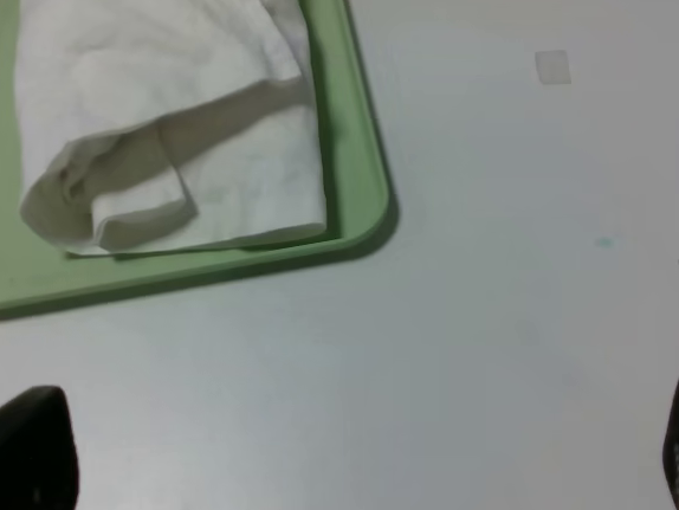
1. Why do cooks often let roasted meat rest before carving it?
Resting lets the juices settle back into the meat so fewer run out when it is cut.
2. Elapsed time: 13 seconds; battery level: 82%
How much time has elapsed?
The elapsed time is 13 seconds.
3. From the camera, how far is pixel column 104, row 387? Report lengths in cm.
~38.4 centimetres
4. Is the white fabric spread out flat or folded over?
Folded over
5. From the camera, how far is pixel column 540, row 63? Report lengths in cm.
~47.5 centimetres
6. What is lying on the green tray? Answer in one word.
Cloth
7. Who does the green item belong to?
The photo can't tell.
